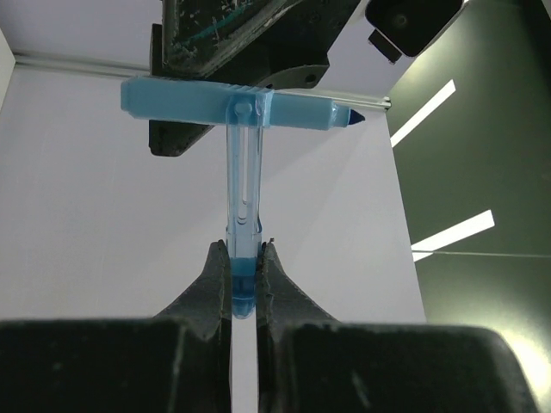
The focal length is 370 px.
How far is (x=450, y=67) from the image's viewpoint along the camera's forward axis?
4.736 feet

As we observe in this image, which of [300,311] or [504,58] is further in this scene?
[504,58]

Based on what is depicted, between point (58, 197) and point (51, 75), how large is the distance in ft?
1.03

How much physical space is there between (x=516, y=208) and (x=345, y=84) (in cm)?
74.4

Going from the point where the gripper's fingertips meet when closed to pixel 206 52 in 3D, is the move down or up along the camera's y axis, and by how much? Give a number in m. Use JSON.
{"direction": "up", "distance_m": 0.068}

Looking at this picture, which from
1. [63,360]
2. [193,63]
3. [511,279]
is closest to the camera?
[63,360]

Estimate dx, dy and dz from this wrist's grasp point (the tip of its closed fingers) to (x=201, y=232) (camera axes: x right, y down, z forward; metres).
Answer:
(-0.143, 0.037, 0.620)

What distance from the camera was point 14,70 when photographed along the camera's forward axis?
79.6 cm

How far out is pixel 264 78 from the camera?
0.19m

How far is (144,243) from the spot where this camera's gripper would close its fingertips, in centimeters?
63.2

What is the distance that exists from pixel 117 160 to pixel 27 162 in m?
0.18

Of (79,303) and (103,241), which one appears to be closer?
(79,303)

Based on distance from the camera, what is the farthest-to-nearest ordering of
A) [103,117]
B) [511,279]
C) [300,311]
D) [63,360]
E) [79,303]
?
[511,279] → [103,117] → [79,303] → [300,311] → [63,360]

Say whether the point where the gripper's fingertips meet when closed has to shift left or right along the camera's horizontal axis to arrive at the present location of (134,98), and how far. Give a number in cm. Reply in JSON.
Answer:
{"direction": "left", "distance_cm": 3.1}

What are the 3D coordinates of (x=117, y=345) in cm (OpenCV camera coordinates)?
(-1.4, 1.3, 3.2)

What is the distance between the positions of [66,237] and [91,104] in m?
0.32

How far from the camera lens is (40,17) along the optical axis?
0.73 meters

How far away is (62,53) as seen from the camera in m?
0.82

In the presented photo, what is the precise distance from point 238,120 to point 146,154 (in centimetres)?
74.9

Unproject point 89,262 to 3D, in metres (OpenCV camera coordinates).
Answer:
(-0.356, 0.107, 0.684)

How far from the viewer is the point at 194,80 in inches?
4.67

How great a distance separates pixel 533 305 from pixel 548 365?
0.534 ft

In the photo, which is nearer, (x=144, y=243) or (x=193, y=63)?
(x=193, y=63)

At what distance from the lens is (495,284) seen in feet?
3.71

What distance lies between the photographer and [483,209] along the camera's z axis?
1223mm

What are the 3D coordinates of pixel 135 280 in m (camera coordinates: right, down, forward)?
(-0.268, 0.142, 0.694)

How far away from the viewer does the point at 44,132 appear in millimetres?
762
